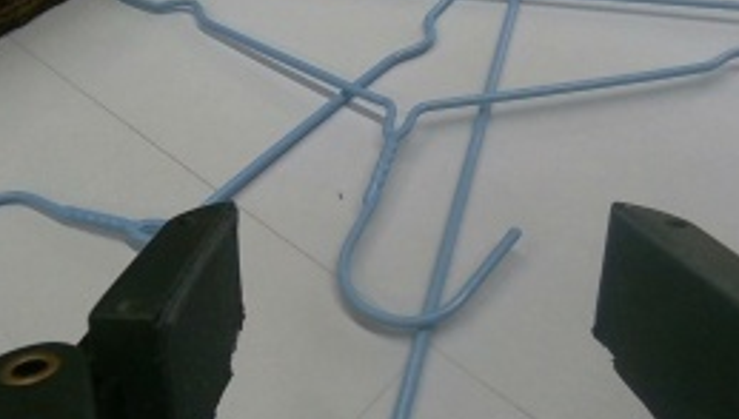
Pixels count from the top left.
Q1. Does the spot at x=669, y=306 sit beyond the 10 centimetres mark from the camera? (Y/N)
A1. N

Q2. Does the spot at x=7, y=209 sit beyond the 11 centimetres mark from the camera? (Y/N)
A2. Y

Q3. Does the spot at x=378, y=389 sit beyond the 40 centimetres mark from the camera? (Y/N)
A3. N

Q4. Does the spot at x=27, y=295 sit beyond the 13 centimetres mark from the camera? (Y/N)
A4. Y

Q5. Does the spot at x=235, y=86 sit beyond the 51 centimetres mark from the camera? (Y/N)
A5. N

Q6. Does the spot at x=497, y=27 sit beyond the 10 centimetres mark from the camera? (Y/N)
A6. Y

